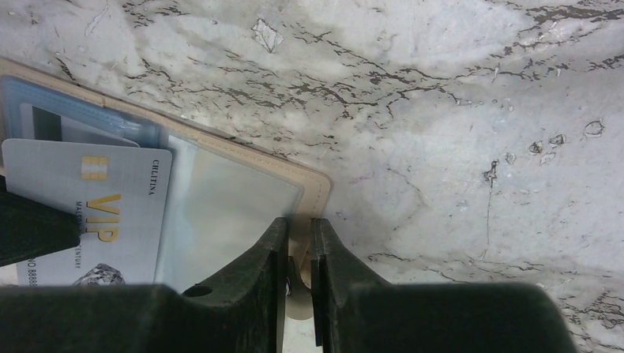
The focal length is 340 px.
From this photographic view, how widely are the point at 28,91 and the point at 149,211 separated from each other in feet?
0.242

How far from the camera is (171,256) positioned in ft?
0.551

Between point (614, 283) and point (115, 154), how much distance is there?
0.213m

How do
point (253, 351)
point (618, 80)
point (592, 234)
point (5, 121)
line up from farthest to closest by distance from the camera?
point (5, 121) → point (592, 234) → point (618, 80) → point (253, 351)

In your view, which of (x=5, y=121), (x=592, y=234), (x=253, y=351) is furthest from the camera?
(x=5, y=121)

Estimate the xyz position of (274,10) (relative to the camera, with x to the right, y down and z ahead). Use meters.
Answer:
(-0.013, -0.059, 0.123)

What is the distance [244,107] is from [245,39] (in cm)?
2.5

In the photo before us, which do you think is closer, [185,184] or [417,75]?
[417,75]

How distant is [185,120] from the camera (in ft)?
0.476

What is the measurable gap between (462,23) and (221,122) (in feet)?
0.318

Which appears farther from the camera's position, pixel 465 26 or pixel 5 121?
pixel 5 121

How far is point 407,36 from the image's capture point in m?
0.118

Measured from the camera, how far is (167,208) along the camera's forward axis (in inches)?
6.25

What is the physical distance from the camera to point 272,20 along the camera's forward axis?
0.408 feet

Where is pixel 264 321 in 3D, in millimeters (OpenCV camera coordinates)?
(-10, 30, 71)

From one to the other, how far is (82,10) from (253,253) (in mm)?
120

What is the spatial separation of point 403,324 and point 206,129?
0.427 ft

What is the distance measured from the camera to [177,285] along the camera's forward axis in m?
0.174

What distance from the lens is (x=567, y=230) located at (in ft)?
0.436

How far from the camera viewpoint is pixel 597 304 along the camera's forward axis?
0.467ft

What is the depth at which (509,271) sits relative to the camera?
14.4cm

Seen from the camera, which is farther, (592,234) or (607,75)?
(592,234)

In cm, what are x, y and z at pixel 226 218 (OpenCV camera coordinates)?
(-3.9, 1.9, 15.6)
